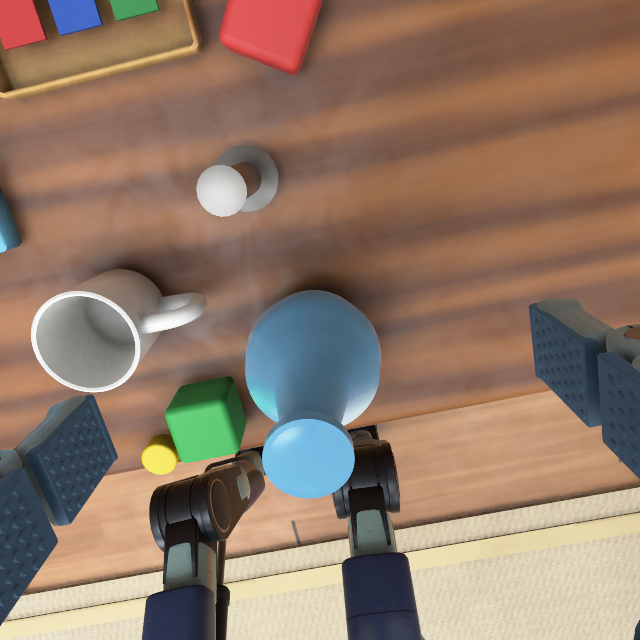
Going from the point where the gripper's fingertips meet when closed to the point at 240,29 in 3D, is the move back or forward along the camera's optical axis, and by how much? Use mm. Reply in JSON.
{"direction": "forward", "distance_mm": 135}

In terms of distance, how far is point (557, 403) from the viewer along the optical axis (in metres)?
1.24

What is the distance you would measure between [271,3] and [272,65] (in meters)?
0.03

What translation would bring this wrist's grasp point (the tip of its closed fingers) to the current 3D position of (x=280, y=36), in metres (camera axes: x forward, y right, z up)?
(0.136, -0.020, 0.184)

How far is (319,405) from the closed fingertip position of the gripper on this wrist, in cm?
9.4

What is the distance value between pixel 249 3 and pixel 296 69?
0.140ft

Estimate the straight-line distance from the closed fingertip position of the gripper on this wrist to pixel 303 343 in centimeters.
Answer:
13.5

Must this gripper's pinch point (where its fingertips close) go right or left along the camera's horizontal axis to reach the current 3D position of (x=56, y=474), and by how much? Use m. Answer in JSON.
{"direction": "left", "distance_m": 0.069}

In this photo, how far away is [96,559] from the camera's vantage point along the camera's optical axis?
1.39 m

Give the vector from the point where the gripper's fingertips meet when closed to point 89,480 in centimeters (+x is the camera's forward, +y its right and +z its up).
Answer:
(-1.0, -6.7, -2.8)

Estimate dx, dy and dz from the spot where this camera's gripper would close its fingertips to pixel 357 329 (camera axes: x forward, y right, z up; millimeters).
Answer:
(149, 25, 15)

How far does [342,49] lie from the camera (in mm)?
334

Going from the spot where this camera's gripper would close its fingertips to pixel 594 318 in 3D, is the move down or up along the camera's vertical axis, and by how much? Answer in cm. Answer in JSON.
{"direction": "up", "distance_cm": 2.1}

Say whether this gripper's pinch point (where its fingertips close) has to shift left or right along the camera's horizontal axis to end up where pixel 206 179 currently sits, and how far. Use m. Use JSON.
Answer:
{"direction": "left", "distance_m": 0.055}

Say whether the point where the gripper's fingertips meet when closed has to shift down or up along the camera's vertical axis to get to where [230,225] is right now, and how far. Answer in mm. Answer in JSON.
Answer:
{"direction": "up", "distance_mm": 86}

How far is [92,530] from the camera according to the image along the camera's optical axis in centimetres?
136.4

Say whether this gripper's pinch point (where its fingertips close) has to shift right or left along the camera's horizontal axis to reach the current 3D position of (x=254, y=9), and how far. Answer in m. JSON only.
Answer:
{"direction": "left", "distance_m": 0.035}

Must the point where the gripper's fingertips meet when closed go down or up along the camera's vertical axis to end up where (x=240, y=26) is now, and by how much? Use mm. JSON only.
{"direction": "up", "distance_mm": 189}

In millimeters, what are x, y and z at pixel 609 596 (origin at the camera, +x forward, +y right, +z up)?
(1404, 767, -732)

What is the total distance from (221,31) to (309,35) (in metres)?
0.05
